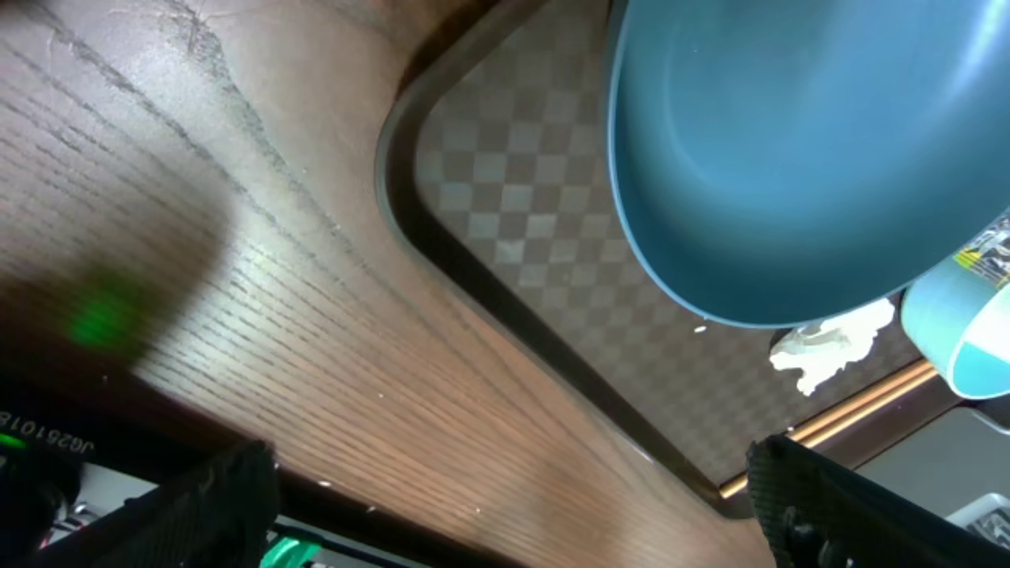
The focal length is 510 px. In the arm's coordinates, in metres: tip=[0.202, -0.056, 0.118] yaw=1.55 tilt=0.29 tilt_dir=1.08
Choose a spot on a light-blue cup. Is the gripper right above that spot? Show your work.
Light-blue cup: pixel (955, 310)
Spot straight below the gripper: (421, 193)
Error right in the image ≈ 0.251 m
Error up in the image ≈ -0.066 m
Image right, in the arm's axes = (cos(yaw), sin(yaw)) = (cos(1.55), sin(1.55)) = (0.021, 1.000)
Image up, in the arm's axes = (-sin(yaw), cos(yaw)) = (-1.000, 0.021)
Move = error right · image right + error up · image up = 0.251 · (0.021, 1.000) + (-0.066) · (-1.000, 0.021) = (0.071, 0.250) m
New position = tip + move = (0.202, -0.056) + (0.071, 0.250) = (0.273, 0.194) m
Length of the move = √(0.071² + 0.250²) = 0.260 m
Lined up (within 0.02 m)? 0.260 ≥ 0.02, so no
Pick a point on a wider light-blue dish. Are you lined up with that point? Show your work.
Wider light-blue dish: pixel (808, 115)
Spot straight below the gripper: (421, 193)
Error right in the image ≈ 0.167 m
Error up in the image ≈ 0.022 m
Image right, in the arm's axes = (cos(yaw), sin(yaw)) = (cos(1.55), sin(1.55)) = (0.021, 1.000)
Image up, in the arm's axes = (-sin(yaw), cos(yaw)) = (-1.000, 0.021)
Move = error right · image right + error up · image up = 0.167 · (0.021, 1.000) + 0.022 · (-1.000, 0.021) = (-0.018, 0.167) m
New position = tip + move = (0.202, -0.056) + (-0.018, 0.167) = (0.184, 0.111) m
Length of the move = √((-0.018)² + 0.167²) = 0.168 m
Lined up (within 0.02 m)? 0.168 ≥ 0.02, so no
